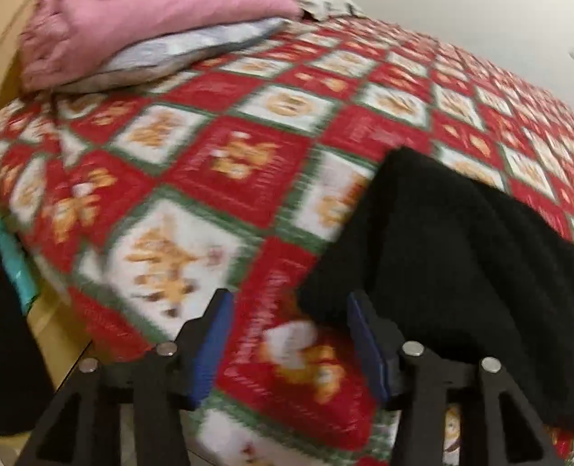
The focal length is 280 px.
What's the camera depth reading for the spot at (188,52)? Report lengths in centimeters.
Approx. 29.7 cm.

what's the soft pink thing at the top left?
folded fabric, maybe a blanket

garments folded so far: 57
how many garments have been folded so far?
57 garments

Distance of the spot at (267,423) from the lens? Report lengths in centimeters.
Approx. 11.6 cm.

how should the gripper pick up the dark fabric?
pinch a raised fold and lift gently

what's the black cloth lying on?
the checkered bedspread

